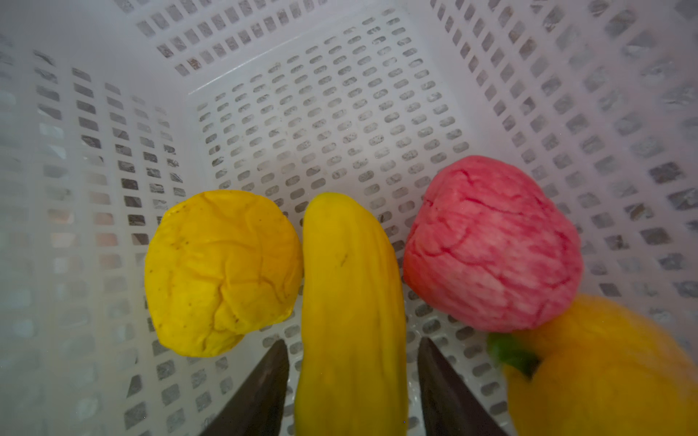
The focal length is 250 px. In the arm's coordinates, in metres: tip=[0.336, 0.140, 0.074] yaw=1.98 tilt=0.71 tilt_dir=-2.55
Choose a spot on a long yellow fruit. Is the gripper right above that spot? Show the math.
Long yellow fruit: at (351, 302)
Going straight down, the gripper lands at: (348, 352)
Offset right in the image ~ 0.002 m
Offset up in the image ~ 0.018 m
Image right, in the arm's axes = (cos(yaw), sin(yaw)) = (cos(1.98), sin(1.98)) = (-0.398, 0.917)
Image up, in the arm's axes = (-sin(yaw), cos(yaw)) = (-0.917, -0.398)
Move = offset right * image right + offset up * image up = 0.002 * (-0.398, 0.917) + 0.018 * (-0.917, -0.398) = (-0.017, -0.005) m
New position = tip + move = (0.336, 0.140) + (-0.017, -0.005) = (0.319, 0.135) m
Distance to move = sqrt((-0.017)**2 + (-0.005)**2) = 0.018 m
Lined up (within 0.02 m)? 0.018 < 0.02, so yes
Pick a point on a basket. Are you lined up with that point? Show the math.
Basket: at (340, 95)
Going straight down, the gripper lands at: (348, 352)
Offset right in the image ~ -0.014 m
Offset up in the image ~ 0.146 m
Image right, in the arm's axes = (cos(yaw), sin(yaw)) = (cos(1.98), sin(1.98)) = (-0.398, 0.917)
Image up, in the arm's axes = (-sin(yaw), cos(yaw)) = (-0.917, -0.398)
Move = offset right * image right + offset up * image up = -0.014 * (-0.398, 0.917) + 0.146 * (-0.917, -0.398) = (-0.128, -0.071) m
New position = tip + move = (0.336, 0.140) + (-0.128, -0.071) = (0.208, 0.069) m
Distance to move = sqrt((-0.128)**2 + (-0.071)**2) = 0.146 m
Lined up (within 0.02 m)? 0.146 >= 0.02, so no
